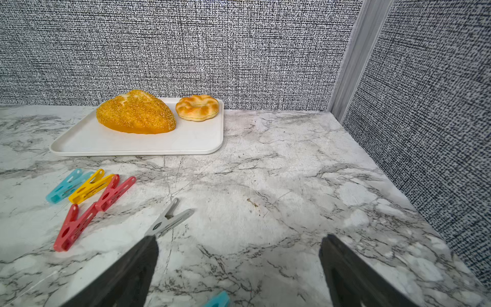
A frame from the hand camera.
### What side-to-side motion aligns the claw with the red clothespin at x=74, y=226?
[a] right by 191mm [b] left by 191mm
b

### Is the gripper going to be short of the white tray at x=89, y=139 even after moving 150mm in the direction it points?
[a] Yes [b] No
a

### Which way, and how far, should the hand shift sideways to be centered on the white tray?
[a] right by 300mm [b] left by 300mm
b

### camera to the red clothespin at x=74, y=226 distance pls
[a] 56mm [b] 130mm [c] 197mm [d] 85mm
c

